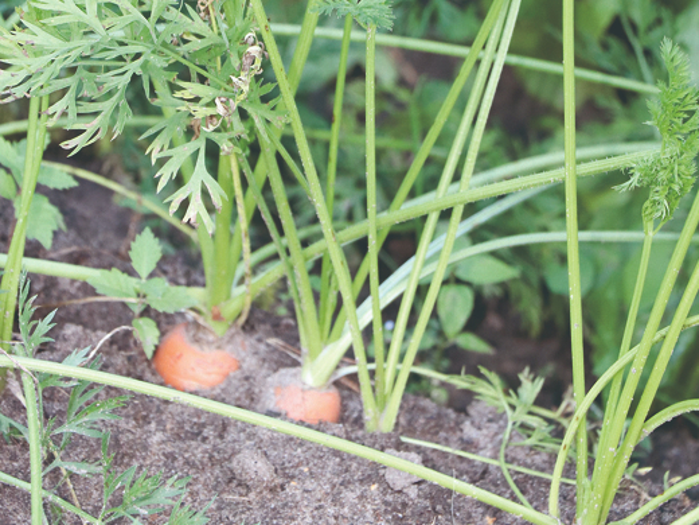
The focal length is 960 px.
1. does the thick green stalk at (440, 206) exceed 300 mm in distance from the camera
Yes
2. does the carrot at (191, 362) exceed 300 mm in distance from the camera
Yes
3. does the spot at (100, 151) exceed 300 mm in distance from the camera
Yes
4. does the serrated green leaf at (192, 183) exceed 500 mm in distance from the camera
No
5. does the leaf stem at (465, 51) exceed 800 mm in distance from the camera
No
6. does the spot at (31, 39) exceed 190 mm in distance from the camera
Yes
